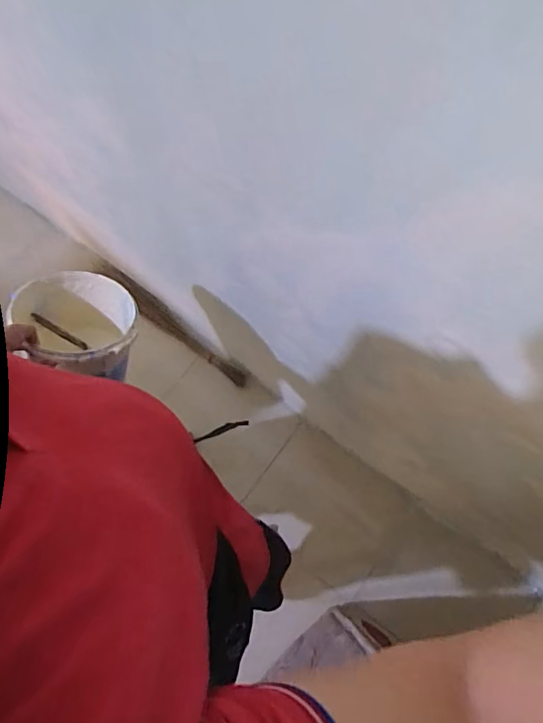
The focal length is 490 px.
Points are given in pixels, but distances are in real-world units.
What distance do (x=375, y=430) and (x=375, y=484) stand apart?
3.080ft

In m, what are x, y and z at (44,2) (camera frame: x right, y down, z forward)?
(-0.329, -0.521, 0.711)

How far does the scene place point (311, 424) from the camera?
148.3 cm

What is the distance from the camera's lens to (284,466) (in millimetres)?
2103

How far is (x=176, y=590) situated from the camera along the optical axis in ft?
0.996

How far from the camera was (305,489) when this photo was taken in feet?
6.891

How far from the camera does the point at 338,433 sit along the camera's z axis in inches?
52.28

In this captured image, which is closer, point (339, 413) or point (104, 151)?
point (104, 151)

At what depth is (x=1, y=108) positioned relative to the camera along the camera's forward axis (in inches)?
43.74

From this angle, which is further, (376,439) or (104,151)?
(376,439)

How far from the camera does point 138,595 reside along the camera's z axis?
10.67 inches

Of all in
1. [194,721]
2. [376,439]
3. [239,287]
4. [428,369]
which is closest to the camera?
[194,721]

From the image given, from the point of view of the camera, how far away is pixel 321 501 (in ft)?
6.812

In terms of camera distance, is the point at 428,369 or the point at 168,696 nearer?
the point at 168,696

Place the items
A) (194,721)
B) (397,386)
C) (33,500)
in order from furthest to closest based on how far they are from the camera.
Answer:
(397,386) → (33,500) → (194,721)

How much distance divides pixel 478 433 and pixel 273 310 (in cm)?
42.5

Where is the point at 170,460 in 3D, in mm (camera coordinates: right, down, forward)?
(-94, 92, 456)

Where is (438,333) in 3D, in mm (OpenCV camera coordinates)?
(218, -37, 638)

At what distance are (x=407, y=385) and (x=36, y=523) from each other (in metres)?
0.684

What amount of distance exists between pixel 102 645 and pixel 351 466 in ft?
6.067

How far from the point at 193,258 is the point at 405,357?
510 mm

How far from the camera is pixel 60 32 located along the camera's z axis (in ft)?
2.422

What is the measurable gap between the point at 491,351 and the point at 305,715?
0.460 metres
